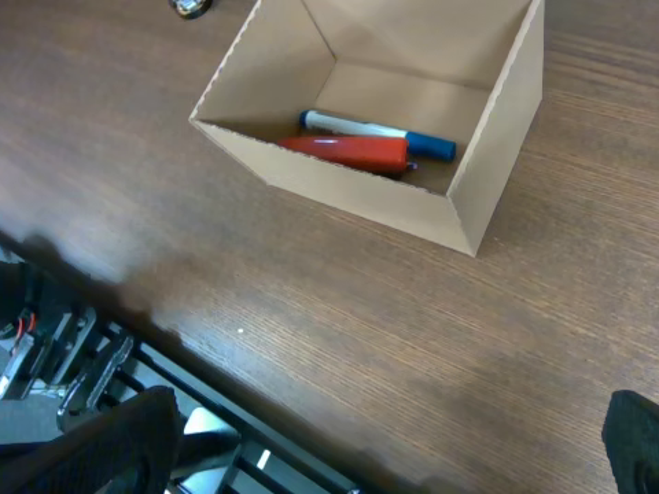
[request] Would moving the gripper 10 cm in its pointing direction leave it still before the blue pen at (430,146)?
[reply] yep
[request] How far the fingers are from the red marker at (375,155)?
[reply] Roughly 25.2 cm.
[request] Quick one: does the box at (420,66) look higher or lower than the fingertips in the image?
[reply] The box at (420,66) is higher in the image.
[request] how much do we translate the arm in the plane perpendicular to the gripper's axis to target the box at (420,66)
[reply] 2.0 cm right and 5.4 cm up in the gripper frame.
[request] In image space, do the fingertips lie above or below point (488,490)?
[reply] In the photo, the fingertips are above point (488,490).
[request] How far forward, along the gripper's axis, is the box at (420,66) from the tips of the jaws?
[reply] 31.9 cm along the approach axis.
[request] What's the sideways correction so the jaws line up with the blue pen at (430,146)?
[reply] 2.5 cm right, more or less.
